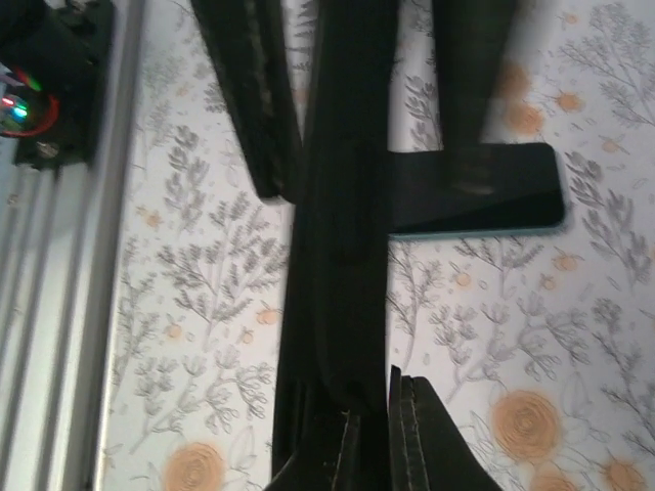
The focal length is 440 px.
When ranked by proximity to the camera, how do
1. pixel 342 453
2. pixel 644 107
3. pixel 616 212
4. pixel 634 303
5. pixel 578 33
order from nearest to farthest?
pixel 342 453
pixel 634 303
pixel 616 212
pixel 644 107
pixel 578 33

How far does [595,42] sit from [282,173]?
38.3cm

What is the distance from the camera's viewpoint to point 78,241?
14.47 inches

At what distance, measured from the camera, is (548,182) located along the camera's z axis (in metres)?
0.290

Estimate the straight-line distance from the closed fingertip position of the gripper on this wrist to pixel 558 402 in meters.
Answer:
0.202

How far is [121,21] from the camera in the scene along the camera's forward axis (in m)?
0.466

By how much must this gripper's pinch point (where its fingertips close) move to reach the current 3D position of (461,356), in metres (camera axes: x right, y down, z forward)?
(0.072, 0.035, 0.172)

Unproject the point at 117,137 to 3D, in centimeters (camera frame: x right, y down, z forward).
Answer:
(-18.5, -9.6, 41.1)

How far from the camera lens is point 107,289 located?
1.144ft

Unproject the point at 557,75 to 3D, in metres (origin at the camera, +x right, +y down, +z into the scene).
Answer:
(0.183, -0.136, 0.333)

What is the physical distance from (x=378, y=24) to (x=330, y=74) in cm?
1.1

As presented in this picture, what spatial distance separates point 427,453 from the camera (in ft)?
0.200

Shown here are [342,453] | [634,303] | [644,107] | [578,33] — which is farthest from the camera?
[578,33]

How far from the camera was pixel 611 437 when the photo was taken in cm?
23.0

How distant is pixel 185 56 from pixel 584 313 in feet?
1.337

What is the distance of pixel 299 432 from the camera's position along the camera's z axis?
80 millimetres

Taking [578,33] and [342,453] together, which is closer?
[342,453]

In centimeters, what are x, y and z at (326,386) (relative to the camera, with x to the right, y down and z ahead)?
(0.0, 2.4, 7.4)

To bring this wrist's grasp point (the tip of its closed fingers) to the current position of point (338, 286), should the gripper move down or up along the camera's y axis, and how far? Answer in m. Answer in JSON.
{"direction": "up", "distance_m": 0.028}

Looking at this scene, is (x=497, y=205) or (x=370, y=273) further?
(x=497, y=205)

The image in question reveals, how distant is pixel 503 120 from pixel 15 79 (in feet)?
1.386

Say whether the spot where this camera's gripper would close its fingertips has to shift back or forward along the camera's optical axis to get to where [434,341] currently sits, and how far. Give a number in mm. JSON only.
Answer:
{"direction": "forward", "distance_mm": 180}

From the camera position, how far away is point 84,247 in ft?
1.195

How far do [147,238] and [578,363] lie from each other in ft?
1.044

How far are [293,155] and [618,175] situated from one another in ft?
1.004

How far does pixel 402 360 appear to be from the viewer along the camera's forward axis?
274 millimetres
